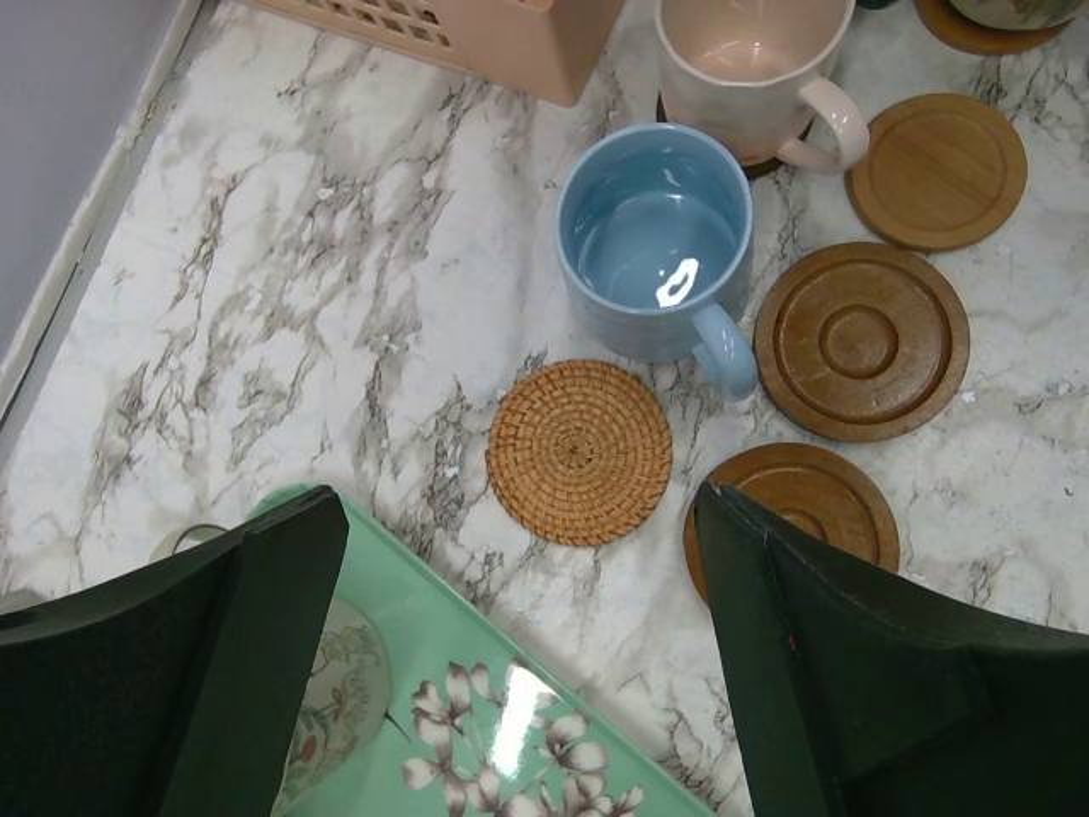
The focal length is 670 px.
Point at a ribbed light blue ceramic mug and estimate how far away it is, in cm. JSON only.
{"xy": [655, 205], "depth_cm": 36.3}
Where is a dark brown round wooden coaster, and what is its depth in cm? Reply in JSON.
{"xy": [863, 339], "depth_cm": 36.0}
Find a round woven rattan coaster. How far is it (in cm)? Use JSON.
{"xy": [581, 446], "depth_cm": 38.4}
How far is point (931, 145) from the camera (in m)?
0.36
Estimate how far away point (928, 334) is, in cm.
35.2
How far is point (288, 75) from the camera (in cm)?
45.5
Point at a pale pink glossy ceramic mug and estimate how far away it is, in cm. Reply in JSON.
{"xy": [746, 63], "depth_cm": 38.5}
